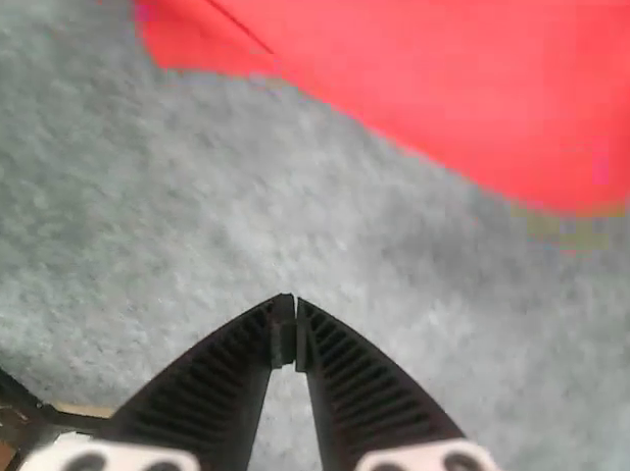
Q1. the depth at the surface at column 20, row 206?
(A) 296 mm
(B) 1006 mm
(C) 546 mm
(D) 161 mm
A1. D

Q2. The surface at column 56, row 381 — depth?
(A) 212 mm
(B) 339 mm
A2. A

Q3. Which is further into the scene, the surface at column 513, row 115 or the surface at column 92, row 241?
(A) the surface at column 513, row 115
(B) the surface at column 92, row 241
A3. B

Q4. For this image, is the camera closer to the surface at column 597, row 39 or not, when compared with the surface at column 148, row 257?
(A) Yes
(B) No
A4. A

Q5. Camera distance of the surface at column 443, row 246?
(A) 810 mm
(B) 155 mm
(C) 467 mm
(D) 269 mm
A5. B

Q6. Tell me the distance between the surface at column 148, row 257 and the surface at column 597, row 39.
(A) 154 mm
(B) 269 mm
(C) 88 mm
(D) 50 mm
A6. A

